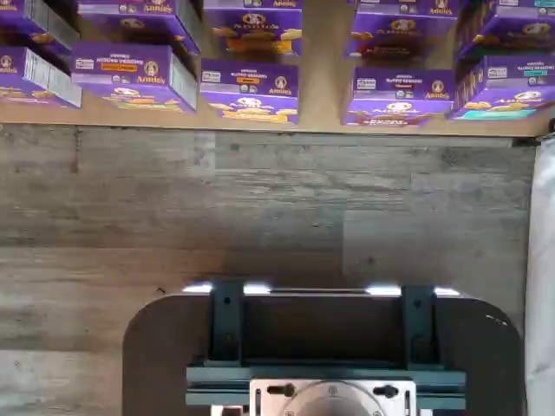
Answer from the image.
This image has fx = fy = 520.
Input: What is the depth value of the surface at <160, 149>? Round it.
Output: 101 cm.
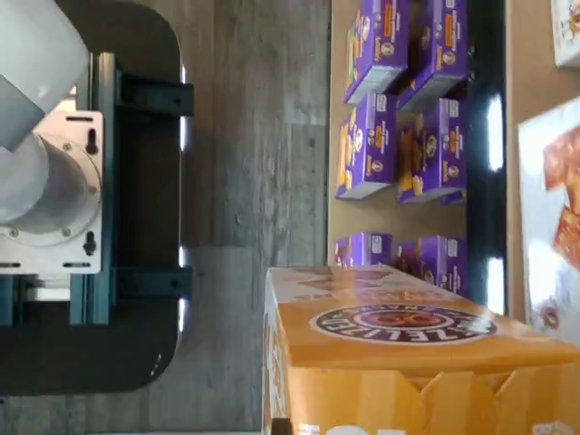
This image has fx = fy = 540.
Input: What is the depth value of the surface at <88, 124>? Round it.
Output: 65 cm.
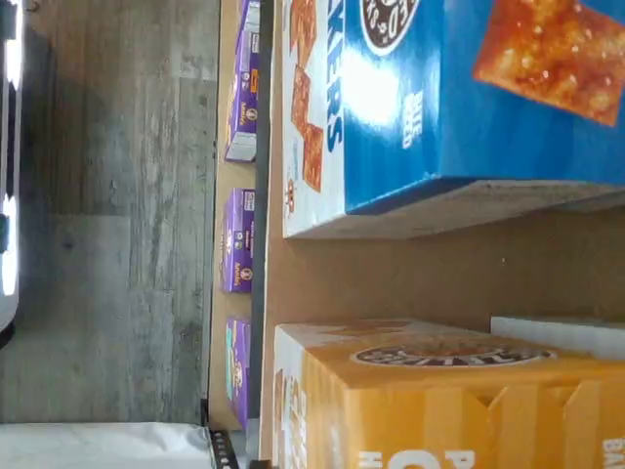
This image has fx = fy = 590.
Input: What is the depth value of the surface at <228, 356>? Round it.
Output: 92 cm.
